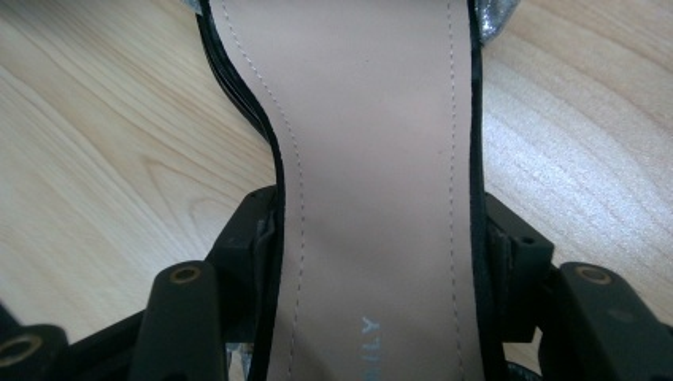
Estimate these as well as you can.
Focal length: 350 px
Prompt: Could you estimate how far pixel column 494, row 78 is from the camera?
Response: I'd estimate 12.0 cm.

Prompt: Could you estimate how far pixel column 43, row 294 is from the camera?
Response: I'd estimate 15.8 cm.

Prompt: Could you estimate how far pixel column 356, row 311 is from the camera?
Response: I'd estimate 7.1 cm.

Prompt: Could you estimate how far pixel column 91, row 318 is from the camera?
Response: I'd estimate 15.2 cm.

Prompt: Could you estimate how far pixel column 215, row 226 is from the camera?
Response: I'd estimate 14.1 cm.

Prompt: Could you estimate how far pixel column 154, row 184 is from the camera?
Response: I'd estimate 14.7 cm.

